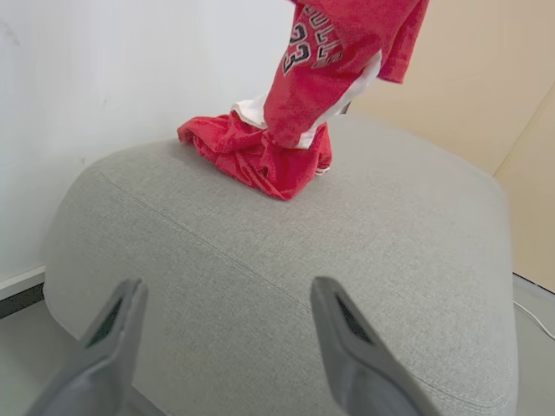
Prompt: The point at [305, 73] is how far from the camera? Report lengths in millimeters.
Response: 396 mm

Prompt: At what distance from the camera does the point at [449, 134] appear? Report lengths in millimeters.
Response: 1464 mm

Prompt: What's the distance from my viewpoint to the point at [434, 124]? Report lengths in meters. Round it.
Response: 1.48 m

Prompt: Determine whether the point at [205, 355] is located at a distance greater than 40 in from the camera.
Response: No

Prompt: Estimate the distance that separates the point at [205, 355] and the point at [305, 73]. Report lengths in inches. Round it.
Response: 11 in

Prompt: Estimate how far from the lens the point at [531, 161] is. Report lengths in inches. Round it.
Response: 55 in

